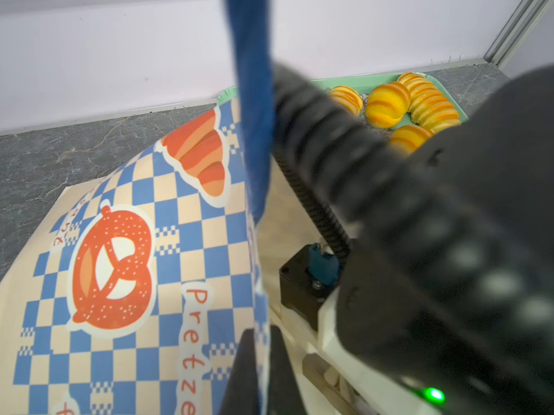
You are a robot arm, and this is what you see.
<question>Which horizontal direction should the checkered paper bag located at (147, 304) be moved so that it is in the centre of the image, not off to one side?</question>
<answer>right</answer>
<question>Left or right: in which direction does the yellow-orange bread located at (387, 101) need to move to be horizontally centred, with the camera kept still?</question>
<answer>left</answer>
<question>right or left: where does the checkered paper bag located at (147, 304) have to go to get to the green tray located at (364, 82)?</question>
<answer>right</answer>
